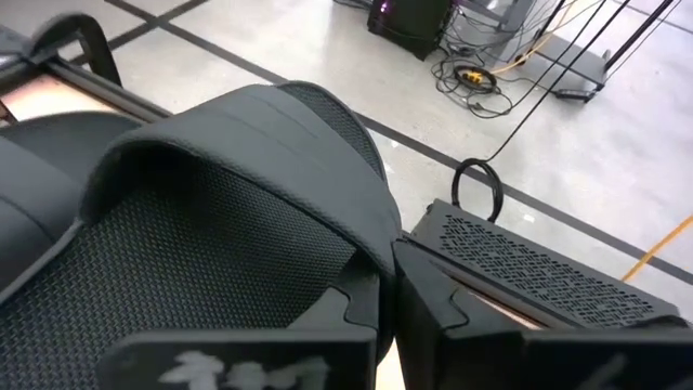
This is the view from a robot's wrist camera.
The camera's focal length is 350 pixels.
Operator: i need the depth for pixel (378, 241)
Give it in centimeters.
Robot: 9.6 centimeters
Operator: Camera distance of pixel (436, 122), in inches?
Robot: 73.7 inches
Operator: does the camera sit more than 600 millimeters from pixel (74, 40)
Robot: Nope
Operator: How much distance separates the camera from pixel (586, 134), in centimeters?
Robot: 207.9 centimeters
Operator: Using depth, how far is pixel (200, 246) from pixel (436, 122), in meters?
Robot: 1.875 meters
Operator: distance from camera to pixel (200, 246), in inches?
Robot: 4.7 inches
